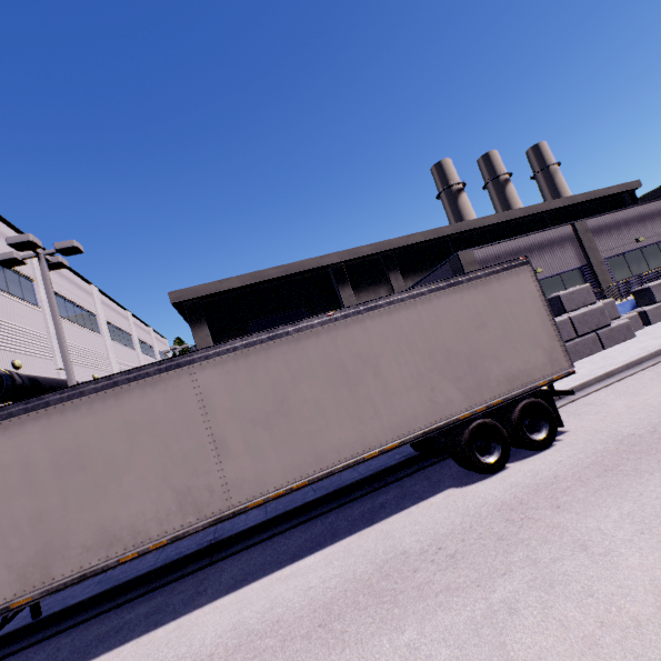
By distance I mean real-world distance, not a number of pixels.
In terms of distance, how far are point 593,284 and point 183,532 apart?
2303 centimetres

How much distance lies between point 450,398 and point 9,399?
14.3m

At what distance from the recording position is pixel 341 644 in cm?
399

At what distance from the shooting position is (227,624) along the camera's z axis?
5.12 meters

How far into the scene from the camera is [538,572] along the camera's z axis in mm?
4043

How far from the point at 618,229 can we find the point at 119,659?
2797 centimetres

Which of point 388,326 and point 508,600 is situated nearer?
point 508,600

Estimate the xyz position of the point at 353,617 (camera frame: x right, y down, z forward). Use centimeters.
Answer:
(29, 354, 437)

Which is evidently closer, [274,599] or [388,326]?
[274,599]

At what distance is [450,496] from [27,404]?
7381 millimetres

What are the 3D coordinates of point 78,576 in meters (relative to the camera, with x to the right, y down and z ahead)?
(-3.69, 3.61, 5.26)

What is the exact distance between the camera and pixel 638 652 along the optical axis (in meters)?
2.82

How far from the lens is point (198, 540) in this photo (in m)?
8.33

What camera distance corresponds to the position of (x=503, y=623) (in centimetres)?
353

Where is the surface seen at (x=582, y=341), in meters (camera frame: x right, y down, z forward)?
(10.32, 0.46, 14.36)

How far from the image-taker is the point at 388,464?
9002mm

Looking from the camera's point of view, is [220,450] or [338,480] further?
[338,480]

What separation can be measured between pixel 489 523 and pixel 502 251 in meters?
16.8

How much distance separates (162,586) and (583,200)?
126 feet

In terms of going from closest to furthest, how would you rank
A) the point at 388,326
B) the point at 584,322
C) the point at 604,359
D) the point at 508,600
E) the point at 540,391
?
the point at 508,600, the point at 388,326, the point at 540,391, the point at 604,359, the point at 584,322

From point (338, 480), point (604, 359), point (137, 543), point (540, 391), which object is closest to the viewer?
point (137, 543)

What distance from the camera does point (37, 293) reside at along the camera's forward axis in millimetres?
19106

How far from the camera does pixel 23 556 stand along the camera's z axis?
17.1 feet
